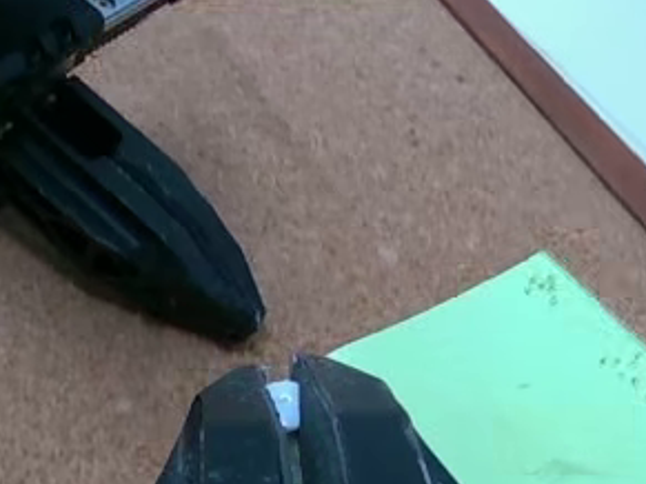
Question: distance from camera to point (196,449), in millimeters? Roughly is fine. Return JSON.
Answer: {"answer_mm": 77}

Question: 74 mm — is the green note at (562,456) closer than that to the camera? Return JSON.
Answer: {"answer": false}

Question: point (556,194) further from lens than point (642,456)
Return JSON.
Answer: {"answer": true}

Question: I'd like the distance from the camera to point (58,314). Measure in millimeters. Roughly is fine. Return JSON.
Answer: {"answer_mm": 200}

